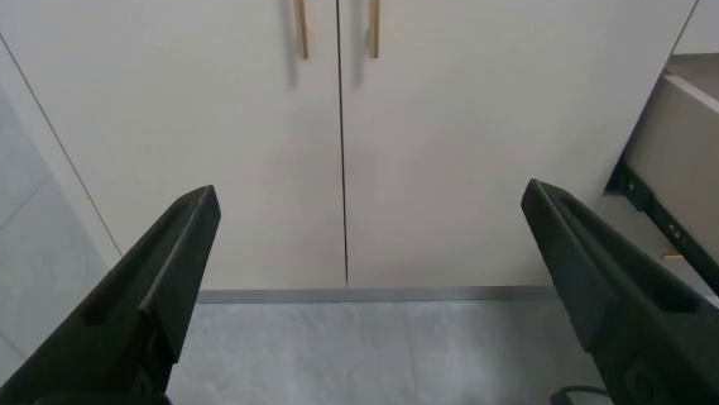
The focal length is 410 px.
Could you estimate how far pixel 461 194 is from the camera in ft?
2.140

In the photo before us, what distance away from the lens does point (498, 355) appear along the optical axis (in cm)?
79.5

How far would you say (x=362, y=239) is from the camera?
27.87 inches

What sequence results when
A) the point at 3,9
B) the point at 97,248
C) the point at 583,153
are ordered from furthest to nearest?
1. the point at 97,248
2. the point at 583,153
3. the point at 3,9

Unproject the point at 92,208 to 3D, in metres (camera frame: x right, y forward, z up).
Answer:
(-0.433, 0.637, -0.009)

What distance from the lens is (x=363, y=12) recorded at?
479 mm

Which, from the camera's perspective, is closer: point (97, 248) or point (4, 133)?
point (4, 133)

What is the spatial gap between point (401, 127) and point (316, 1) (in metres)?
0.194

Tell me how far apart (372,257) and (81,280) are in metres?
0.494

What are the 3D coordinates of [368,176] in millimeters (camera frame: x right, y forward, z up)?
(12, 624, 39)

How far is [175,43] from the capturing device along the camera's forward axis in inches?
19.25

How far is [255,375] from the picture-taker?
2.490 feet

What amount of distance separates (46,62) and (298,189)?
0.365 meters

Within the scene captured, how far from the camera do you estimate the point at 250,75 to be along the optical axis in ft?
1.701

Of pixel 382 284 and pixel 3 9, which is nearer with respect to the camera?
pixel 3 9

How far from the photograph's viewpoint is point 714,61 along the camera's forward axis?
1.763 ft

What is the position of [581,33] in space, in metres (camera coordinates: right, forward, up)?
(0.266, 0.502, 0.202)

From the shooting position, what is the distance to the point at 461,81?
1.756 ft

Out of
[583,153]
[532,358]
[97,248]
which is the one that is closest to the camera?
[583,153]

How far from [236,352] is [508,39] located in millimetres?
715

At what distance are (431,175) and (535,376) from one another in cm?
44.9

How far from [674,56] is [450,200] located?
0.337m
